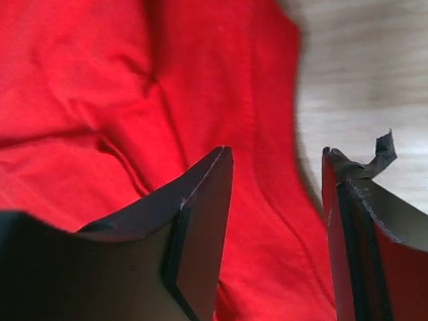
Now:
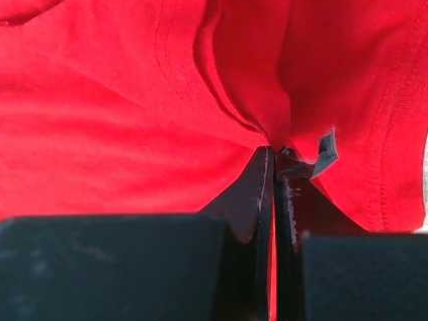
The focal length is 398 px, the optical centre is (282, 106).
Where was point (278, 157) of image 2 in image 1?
on the gripper
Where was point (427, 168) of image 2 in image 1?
hidden
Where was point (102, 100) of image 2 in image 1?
hidden
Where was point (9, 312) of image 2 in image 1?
on the gripper
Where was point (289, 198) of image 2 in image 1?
on the gripper
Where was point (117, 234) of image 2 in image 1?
on the gripper
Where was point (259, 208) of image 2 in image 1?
on the gripper
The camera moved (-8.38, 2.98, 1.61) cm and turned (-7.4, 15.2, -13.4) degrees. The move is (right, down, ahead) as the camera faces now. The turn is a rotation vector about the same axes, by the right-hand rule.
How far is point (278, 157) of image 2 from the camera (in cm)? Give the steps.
Match in image 1: it moves with the camera, so can't triangulate
Depth by eye: about 12.9 cm
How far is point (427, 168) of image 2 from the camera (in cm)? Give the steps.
Match in image 1: hidden, so can't triangulate
Depth by eye: about 19.2 cm
